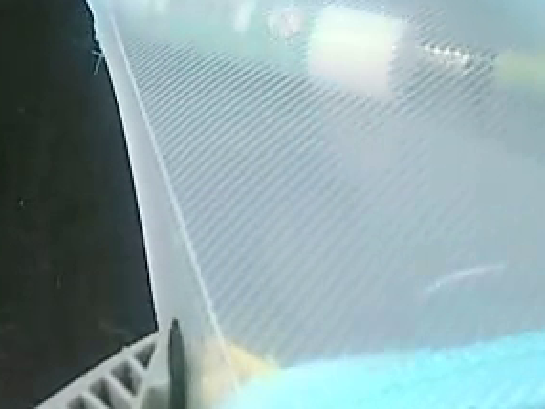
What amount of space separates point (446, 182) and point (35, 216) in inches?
4.87

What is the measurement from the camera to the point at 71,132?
0.882 ft

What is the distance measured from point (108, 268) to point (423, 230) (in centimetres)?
10.0

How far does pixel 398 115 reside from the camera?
22.5 cm

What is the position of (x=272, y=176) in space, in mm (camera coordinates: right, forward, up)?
(0, 206, 7)

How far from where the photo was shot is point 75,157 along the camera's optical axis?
0.266 metres

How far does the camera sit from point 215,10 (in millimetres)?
248

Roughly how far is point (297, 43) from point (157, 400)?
14.3 cm

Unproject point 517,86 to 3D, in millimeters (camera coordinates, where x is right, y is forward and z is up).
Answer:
(64, 230, 31)

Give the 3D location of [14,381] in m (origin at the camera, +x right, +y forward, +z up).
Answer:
(-0.072, 0.241, -0.049)

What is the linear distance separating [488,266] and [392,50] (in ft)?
0.247

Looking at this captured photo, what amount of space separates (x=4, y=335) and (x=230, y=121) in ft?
0.299

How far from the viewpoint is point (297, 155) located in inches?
8.38

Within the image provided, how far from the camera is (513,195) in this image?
20.7 centimetres

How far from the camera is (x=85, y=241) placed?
25.6 centimetres

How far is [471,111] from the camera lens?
0.227m

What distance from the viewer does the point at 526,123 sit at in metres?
0.223

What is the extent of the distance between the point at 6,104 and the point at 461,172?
0.145m
